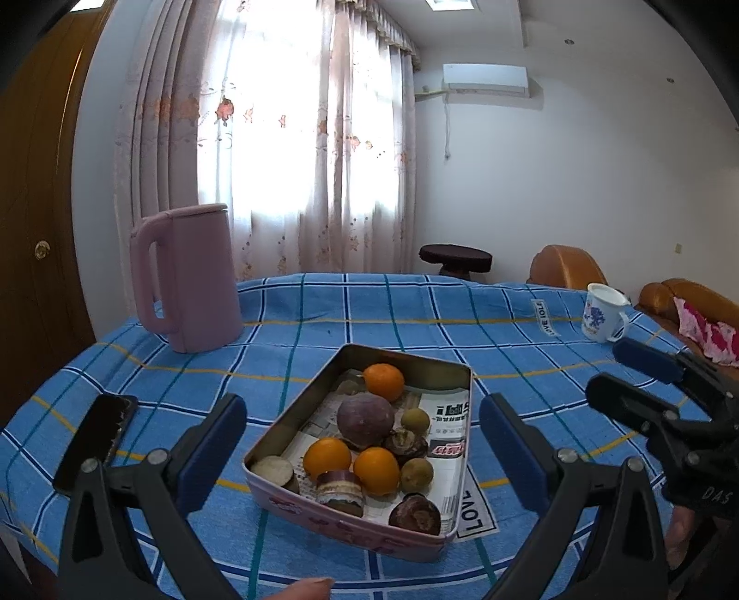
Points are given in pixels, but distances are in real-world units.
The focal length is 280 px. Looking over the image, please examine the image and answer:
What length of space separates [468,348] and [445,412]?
157 mm

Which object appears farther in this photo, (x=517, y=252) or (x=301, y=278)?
(x=517, y=252)

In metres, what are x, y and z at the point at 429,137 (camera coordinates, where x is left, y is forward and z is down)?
(-0.648, 2.249, -1.704)

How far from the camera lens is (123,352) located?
310 millimetres

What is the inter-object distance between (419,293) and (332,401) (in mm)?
281

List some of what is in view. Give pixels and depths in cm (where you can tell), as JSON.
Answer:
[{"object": "pink rectangular tin", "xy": [351, 526], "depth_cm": 13.6}, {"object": "black phone", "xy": [95, 441]}, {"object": "stool", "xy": [455, 259], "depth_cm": 205.4}, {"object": "white mug", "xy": [603, 314], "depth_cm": 39.2}, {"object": "pink kettle", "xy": [187, 277], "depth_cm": 34.0}, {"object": "purple round fruit", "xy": [365, 414], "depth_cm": 22.2}]

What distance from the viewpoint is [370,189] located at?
1912 mm

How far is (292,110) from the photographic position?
1.07m

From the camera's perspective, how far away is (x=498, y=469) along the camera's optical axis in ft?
0.67

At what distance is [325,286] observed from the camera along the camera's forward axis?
50.5 centimetres

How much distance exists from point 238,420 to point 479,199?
8.812ft

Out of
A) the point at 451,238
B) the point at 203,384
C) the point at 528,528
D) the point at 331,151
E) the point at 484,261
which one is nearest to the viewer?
the point at 528,528

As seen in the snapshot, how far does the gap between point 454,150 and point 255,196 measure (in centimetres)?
200.2

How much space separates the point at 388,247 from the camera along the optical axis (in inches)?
87.70

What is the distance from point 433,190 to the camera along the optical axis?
2439 millimetres

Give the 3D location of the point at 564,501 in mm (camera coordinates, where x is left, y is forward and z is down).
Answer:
(-51, 45, 47)

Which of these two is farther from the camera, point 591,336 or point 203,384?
point 591,336

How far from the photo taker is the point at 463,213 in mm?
2386
